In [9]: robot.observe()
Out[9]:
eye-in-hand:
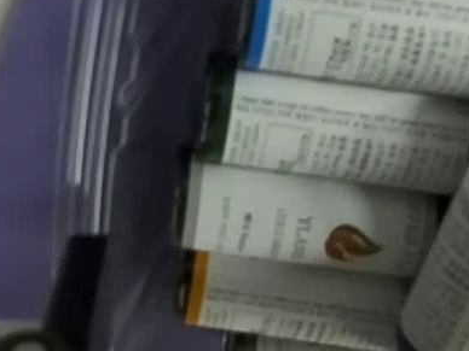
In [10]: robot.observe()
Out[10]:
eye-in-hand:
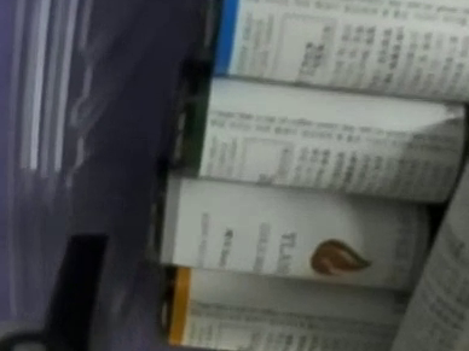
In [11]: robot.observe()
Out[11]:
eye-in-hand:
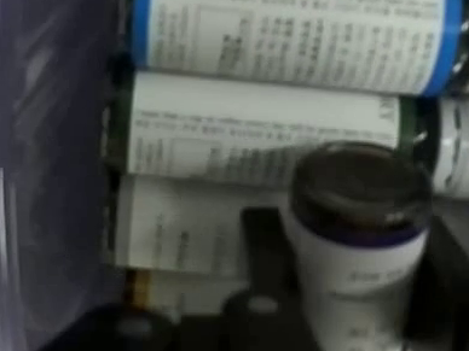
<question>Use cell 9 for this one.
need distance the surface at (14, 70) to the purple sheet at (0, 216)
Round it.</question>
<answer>0.04 m</answer>
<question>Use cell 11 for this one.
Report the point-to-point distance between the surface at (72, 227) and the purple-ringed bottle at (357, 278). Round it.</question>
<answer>0.09 m</answer>
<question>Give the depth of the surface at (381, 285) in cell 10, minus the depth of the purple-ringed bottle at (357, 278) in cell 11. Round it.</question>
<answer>0.05 m</answer>
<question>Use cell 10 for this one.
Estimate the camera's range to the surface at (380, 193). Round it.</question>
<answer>0.18 m</answer>
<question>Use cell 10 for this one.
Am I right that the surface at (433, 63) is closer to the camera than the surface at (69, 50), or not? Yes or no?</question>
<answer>Yes</answer>
